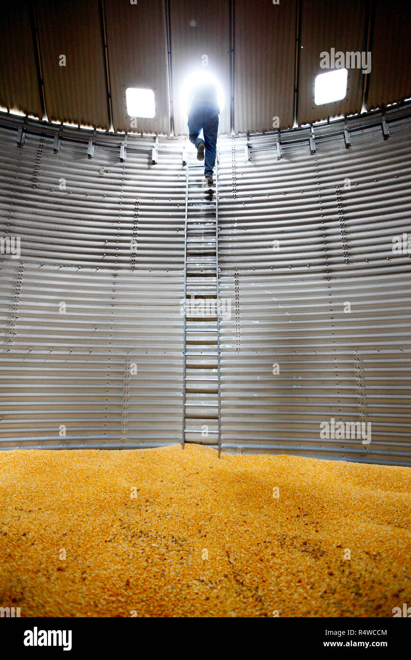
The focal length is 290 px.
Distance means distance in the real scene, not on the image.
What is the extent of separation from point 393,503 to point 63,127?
839 centimetres

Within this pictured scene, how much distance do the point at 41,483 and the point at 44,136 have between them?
6.61 meters

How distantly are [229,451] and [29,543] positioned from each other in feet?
9.06

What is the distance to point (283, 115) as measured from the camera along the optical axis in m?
6.30

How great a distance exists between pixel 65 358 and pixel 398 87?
27.3 ft

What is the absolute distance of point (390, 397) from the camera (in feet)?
14.0

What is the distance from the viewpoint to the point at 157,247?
5.38 m

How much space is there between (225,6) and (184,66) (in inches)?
50.2

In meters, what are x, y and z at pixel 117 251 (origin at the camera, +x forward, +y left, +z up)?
(5.34, 1.65, 1.47)

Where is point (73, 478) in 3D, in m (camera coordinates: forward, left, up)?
(3.22, 1.49, -1.68)

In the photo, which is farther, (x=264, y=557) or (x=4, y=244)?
(x=4, y=244)

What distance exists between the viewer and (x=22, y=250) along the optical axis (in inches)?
200

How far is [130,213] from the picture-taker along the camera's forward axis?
5.65 m

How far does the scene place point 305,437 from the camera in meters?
4.32

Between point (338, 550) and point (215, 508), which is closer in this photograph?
point (338, 550)

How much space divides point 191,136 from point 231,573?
6.53 m

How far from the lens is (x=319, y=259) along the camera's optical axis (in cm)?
509

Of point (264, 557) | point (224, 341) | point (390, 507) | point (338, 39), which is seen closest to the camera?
point (264, 557)

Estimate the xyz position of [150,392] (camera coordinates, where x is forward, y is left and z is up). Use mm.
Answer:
(4586, 889, -1004)

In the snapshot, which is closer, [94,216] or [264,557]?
[264,557]

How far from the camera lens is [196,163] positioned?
242 inches

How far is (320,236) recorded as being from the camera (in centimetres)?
522

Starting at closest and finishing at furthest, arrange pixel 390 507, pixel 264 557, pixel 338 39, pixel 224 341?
pixel 264 557
pixel 390 507
pixel 224 341
pixel 338 39
